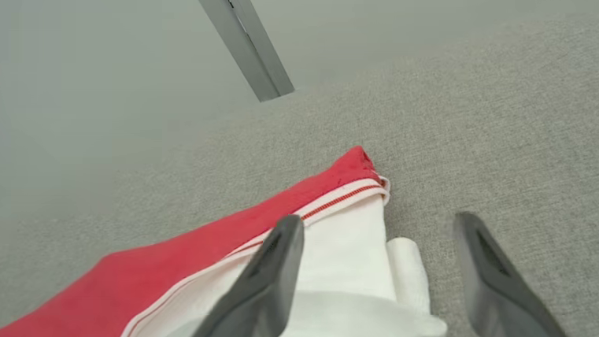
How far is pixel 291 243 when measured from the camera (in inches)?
3.79

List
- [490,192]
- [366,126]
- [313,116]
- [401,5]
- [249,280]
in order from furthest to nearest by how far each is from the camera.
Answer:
[401,5] → [313,116] → [366,126] → [490,192] → [249,280]

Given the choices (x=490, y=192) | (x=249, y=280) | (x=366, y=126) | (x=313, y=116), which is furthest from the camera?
(x=313, y=116)

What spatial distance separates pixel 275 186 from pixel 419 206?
0.103m

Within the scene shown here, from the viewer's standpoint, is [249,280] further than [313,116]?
No

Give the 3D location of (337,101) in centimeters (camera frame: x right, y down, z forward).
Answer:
(3.2, -5.6, 32.6)

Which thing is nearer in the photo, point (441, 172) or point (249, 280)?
point (249, 280)

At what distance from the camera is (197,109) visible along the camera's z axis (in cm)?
77.9

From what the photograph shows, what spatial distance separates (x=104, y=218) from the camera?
0.335 m

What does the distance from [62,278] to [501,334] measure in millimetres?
305

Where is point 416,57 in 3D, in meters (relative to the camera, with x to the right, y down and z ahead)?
(0.104, -0.098, 0.338)

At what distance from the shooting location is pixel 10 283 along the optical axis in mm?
324

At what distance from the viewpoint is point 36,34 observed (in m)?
0.721

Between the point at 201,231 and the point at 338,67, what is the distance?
512mm

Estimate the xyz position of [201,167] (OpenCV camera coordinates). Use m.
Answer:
(-0.078, 0.000, 0.330)

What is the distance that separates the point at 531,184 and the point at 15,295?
35.3cm

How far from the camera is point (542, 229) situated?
150 mm

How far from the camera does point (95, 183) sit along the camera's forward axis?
1.352ft

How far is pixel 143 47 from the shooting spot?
2.346 feet

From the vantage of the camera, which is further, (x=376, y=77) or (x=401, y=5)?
(x=401, y=5)

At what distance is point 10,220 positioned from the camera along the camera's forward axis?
17.32 inches

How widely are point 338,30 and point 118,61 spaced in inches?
15.25

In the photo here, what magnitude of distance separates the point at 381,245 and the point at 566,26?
244 mm
